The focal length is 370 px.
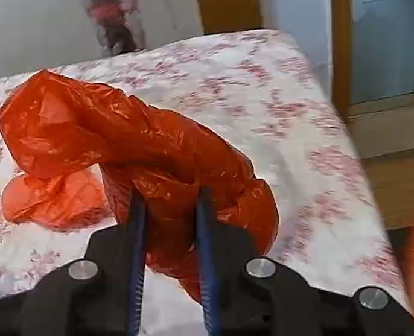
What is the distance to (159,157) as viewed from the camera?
4.71 inches

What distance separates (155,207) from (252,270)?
0.142ft

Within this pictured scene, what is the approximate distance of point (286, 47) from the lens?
19.04 inches

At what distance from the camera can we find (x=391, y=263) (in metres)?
0.237

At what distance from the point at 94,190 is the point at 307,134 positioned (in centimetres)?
20.5

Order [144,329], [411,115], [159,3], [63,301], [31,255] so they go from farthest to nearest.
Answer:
[411,115], [159,3], [31,255], [144,329], [63,301]

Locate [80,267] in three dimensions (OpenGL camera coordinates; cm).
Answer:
(-2.8, -2.4, -8.0)

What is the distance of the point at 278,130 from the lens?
366 mm

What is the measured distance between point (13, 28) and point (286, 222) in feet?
3.238

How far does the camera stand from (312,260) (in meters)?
0.254

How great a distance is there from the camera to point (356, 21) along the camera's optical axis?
1.239 metres

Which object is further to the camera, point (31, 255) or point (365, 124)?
point (365, 124)

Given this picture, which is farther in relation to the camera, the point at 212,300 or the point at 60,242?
the point at 60,242

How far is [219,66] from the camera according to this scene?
0.481 meters

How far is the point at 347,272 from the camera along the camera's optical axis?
24.0 centimetres

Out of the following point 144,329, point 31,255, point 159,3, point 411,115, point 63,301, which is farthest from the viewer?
point 411,115

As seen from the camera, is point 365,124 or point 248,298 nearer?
point 248,298

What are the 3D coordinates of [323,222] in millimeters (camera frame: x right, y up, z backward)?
(90, -44, -276)

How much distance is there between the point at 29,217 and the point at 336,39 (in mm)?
927

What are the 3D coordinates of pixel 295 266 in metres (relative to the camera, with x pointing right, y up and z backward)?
(0.063, -0.071, -0.253)

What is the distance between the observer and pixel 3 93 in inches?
20.78

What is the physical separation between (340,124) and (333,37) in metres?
0.710

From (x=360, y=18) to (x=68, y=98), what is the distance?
1.389 m
